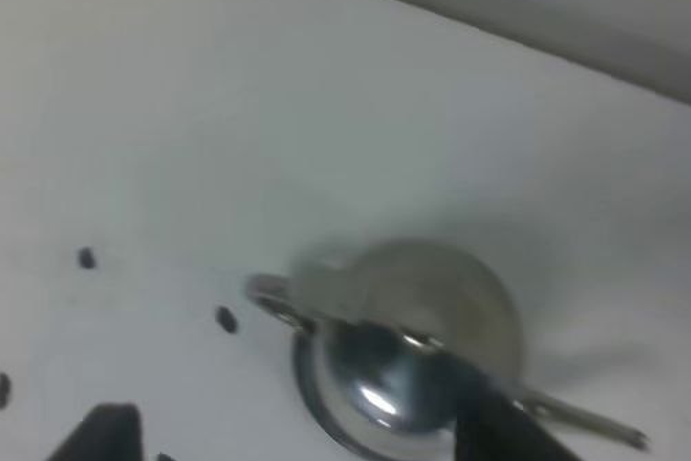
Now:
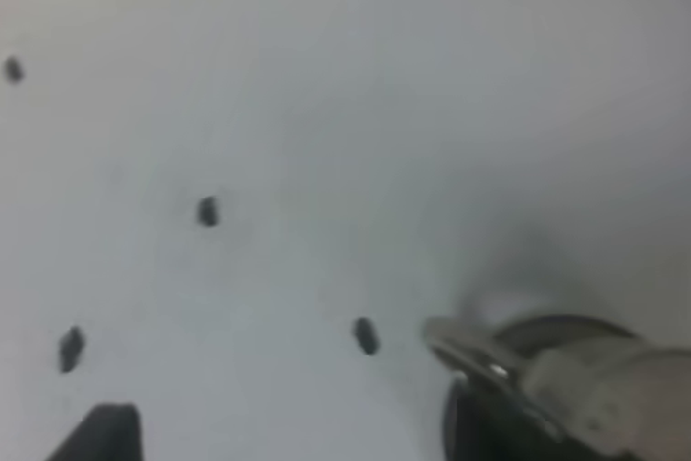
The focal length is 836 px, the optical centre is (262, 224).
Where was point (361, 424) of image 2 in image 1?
[237, 386]
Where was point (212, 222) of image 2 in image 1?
[91, 265]
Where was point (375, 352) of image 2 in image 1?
[235, 330]
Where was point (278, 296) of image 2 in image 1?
[153, 308]
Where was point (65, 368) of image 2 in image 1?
[0, 405]
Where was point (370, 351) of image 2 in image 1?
[232, 330]
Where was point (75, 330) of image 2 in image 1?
[1, 375]
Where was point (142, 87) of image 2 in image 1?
[17, 181]
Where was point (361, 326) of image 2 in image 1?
[222, 314]
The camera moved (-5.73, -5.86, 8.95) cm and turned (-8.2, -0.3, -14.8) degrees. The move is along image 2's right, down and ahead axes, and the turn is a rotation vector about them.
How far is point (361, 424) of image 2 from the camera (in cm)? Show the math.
Same point in image 1: (237, 386)
Lens distortion: small
Corrected for the turn = (237, 386) rotated by (8.2, 0.3, 14.8) degrees = (217, 255)
Disparity in y = 255 − 424 = -169 px
Pixels from centre = 255 − 224 = 31 px
Depth = (focal length × move down − pixels from centre × move ahead) ÷ disparity = (836 × (-5.86) − 31 × 8.95) ÷ (-169) = (-4898.96 − 277.45) ÷ (-169) = -5176.41 ÷ (-169) = 30.6 cm
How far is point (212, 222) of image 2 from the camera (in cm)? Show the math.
Same point in image 1: (91, 265)
Lens distortion: small
Corrected for the turn = (91, 265) rotated by (8.2, 0.3, 14.8) degrees = (105, 102)
Disparity in y = 102 − 222 = -120 px
Pixels from centre = 102 − 224 = -122 px
Depth = (focal length × move down − pixels from centre × move ahead) ÷ disparity = (836 × (-5.86) − (-122) × 8.95) ÷ (-120) = (-4898.96 − (-1091.9)) ÷ (-120) = -3807.06 ÷ (-120) = 31.7 cm
